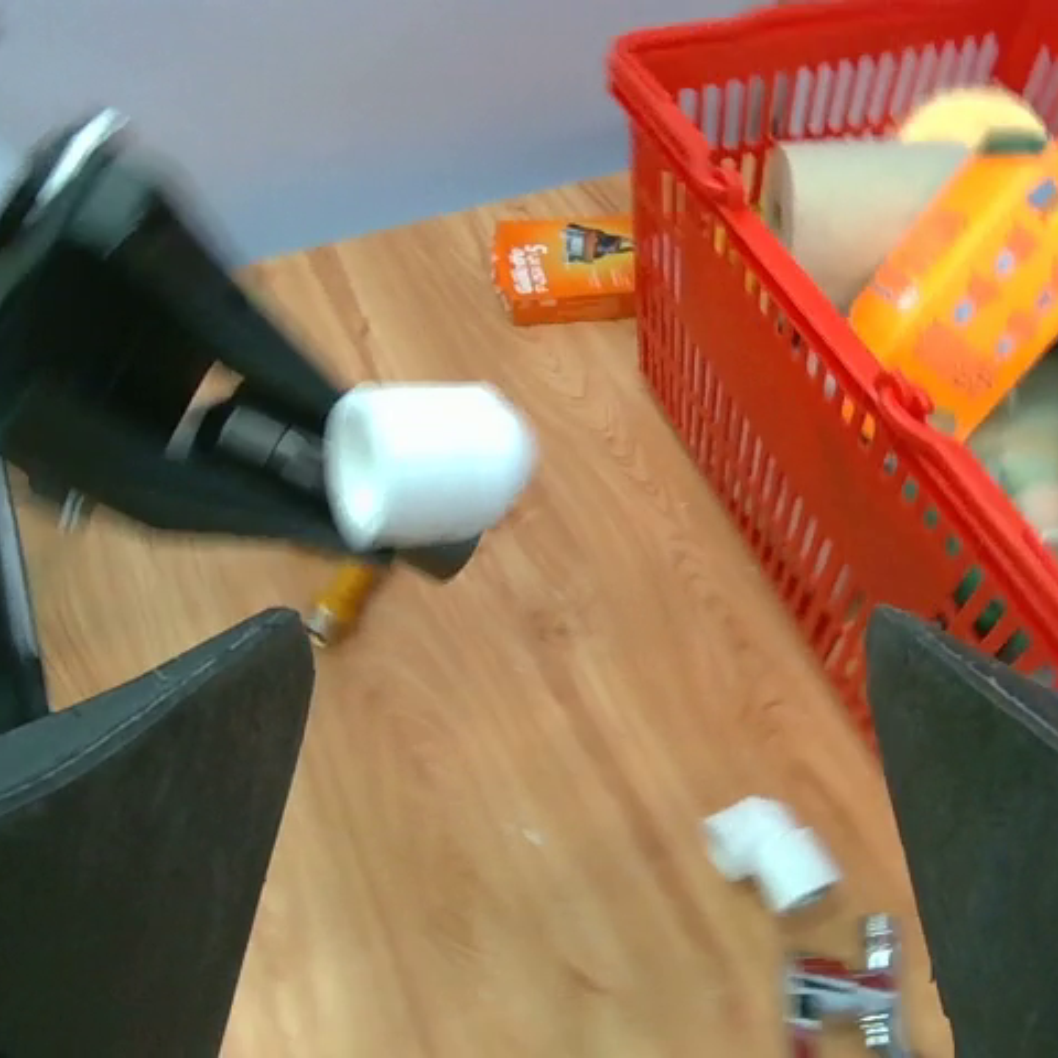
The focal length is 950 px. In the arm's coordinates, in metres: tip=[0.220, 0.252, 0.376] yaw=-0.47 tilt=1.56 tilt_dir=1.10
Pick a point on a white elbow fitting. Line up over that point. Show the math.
White elbow fitting: pixel (768, 849)
Where the gripper would land: below the image
Gap right in the image ≈ 0.122 m
Gap up in the image ≈ 0.090 m
Image right, in the arm's axes = (cos(yaw), sin(yaw)) = (cos(-0.47), sin(-0.47)) = (0.892, -0.453)
Image up, in the arm's axes = (-sin(yaw), cos(yaw)) = (0.453, 0.892)
Move = gap right × image right + gap up × image up = 0.122 × (0.892, -0.453) + 0.090 × (0.453, 0.892) = (0.150, 0.025) m
Goal = tip + move = (0.220, 0.252) + (0.150, 0.025) = (0.370, 0.277) m
Distance to move = √(0.150² + 0.025²) = 0.152 m
Lined up before the move (within 0.02 m)? 0.152 ≥ 0.02, so no
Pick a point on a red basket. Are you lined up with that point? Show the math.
Red basket: pixel (878, 519)
Where the gripper would land: below the image
Gap right in the image ≈ 0.152 m
Gap up in the image ≈ 0.191 m
Image right, in the arm's axes = (cos(yaw), sin(yaw)) = (cos(-0.47), sin(-0.47)) = (0.892, -0.453)
Image up, in the arm's axes = (-sin(yaw), cos(yaw)) = (0.453, 0.892)
Move = gap right × image right + gap up × image up = 0.152 × (0.892, -0.453) + 0.191 × (0.453, 0.892) = (0.222, 0.102) m
Goal = tip + move = (0.220, 0.252) + (0.222, 0.102) = (0.442, 0.354) m
Distance to move = √(0.222² + 0.102²) = 0.244 m
Lined up (within 0.02 m)? 0.244 ≥ 0.02, so no
